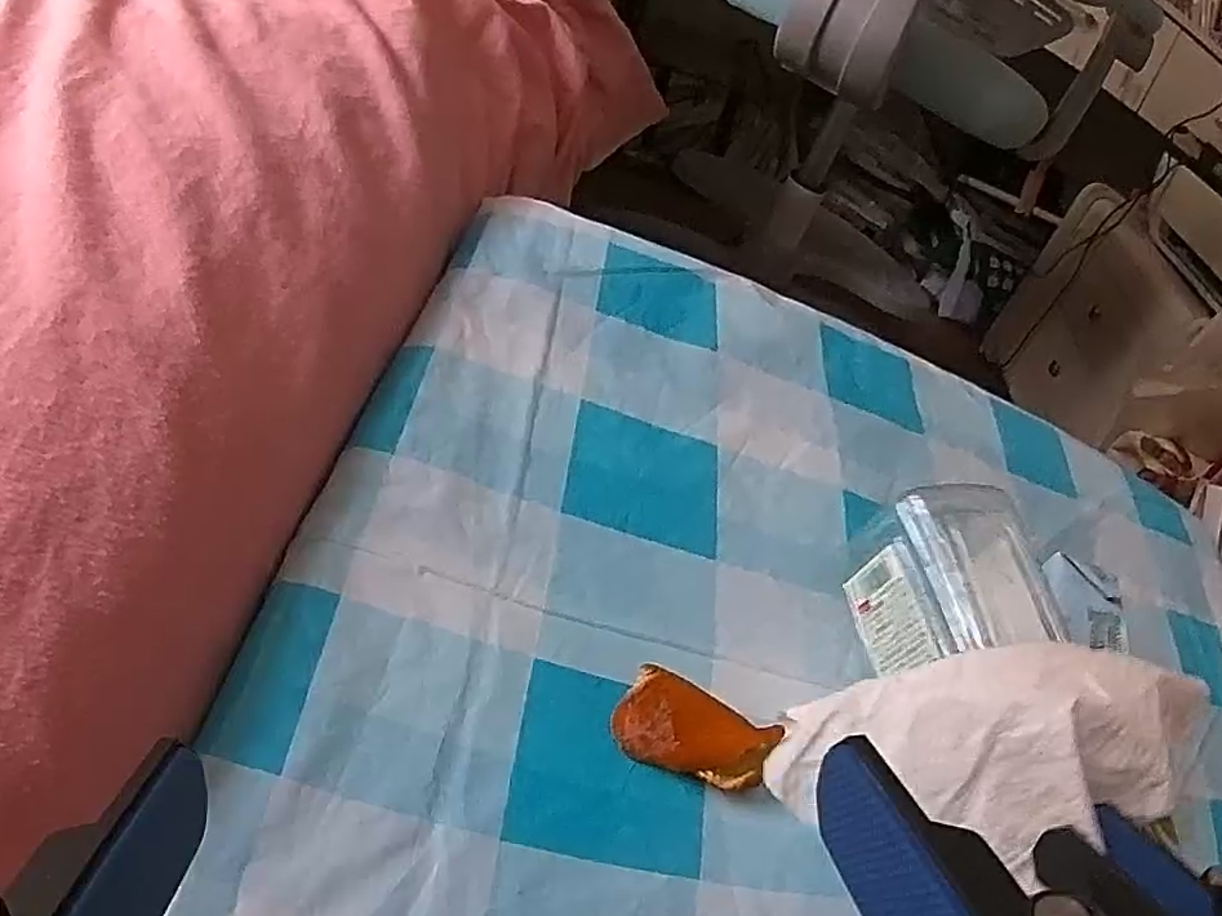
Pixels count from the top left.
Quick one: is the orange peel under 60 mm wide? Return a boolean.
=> True
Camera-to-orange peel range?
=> Roughly 209 mm
